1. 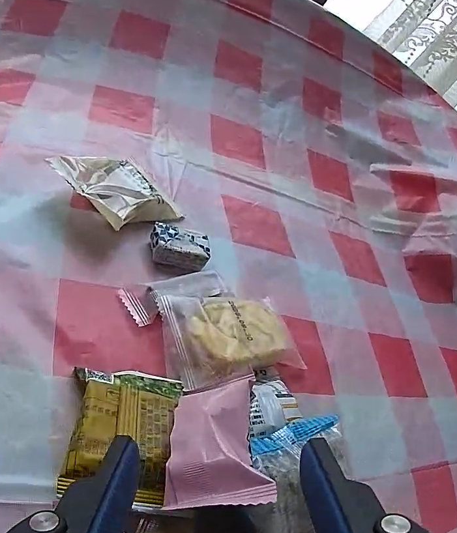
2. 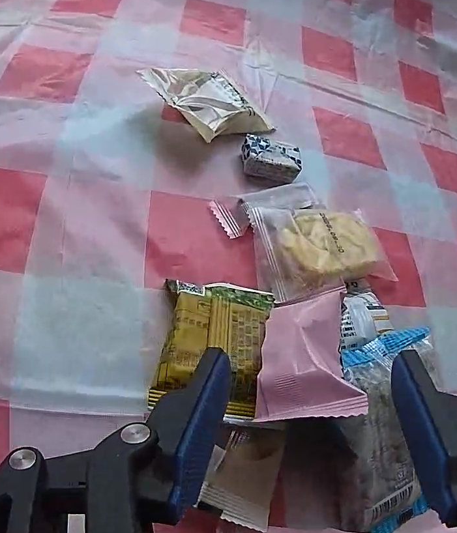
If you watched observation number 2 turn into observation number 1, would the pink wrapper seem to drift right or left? Left.
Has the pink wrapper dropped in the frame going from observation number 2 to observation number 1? Yes.
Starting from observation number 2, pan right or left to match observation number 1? Right.
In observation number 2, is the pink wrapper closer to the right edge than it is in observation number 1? Yes.
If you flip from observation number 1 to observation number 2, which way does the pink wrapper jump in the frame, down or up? Up.
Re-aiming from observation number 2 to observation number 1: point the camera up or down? Up.
